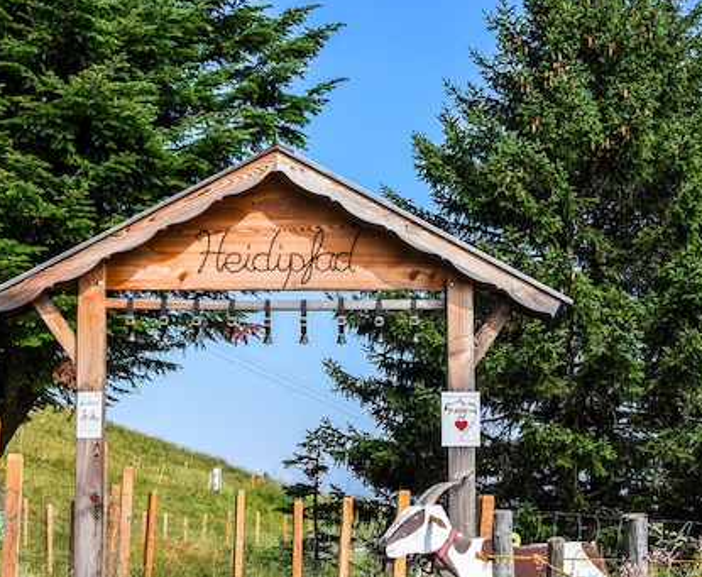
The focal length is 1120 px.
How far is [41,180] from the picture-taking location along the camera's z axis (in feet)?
49.6

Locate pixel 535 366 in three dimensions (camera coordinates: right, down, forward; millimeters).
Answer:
(2622, 1109, 15918)

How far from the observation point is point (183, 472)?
38.2 metres

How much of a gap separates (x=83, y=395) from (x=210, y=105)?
28.5 feet

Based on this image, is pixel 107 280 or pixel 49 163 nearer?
pixel 107 280

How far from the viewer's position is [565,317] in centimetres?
1682

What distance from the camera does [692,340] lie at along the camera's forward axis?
51.9 ft

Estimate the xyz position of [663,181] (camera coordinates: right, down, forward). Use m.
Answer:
(5.09, -1.73, 18.39)

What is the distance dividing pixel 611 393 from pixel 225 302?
29.8 feet

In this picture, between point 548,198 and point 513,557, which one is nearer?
point 513,557

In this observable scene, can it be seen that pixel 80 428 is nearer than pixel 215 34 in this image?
Yes

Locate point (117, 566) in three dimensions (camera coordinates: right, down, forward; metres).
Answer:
(-3.19, 3.79, 15.02)

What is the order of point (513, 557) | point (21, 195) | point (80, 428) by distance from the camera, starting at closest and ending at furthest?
1. point (513, 557)
2. point (80, 428)
3. point (21, 195)

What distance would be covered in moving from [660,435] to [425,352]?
3601 mm

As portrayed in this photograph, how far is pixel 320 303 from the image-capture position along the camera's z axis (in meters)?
10.2

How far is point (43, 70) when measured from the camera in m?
15.8

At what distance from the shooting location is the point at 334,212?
9951mm

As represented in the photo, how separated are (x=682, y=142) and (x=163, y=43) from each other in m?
8.13

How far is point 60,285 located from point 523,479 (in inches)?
381

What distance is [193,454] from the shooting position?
42745 millimetres

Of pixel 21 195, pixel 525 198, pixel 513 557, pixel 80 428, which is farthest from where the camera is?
pixel 525 198

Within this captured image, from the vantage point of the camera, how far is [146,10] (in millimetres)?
16025

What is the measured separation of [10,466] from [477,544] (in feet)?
13.0
